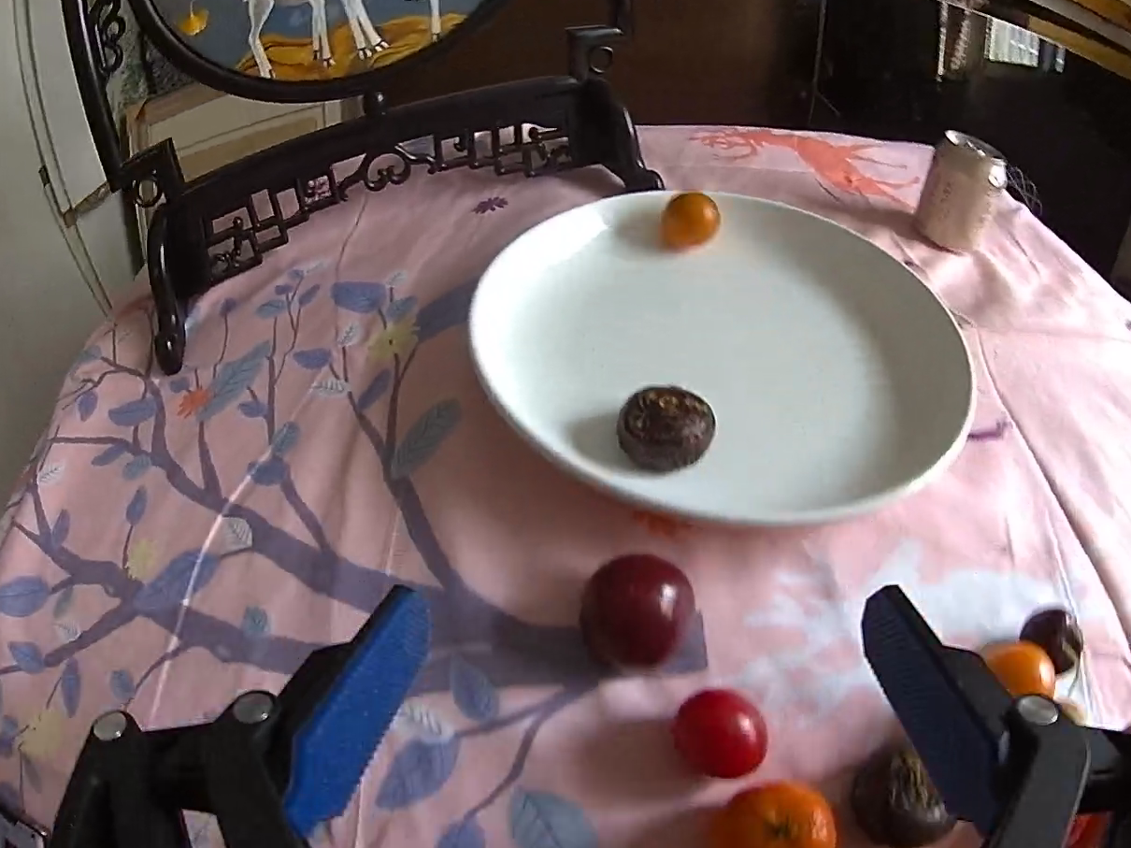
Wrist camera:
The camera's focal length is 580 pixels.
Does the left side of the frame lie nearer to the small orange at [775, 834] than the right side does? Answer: no
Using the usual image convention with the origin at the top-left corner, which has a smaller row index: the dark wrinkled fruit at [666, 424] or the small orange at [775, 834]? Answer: the dark wrinkled fruit
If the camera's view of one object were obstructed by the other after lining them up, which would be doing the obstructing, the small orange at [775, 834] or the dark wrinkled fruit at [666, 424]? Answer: the small orange
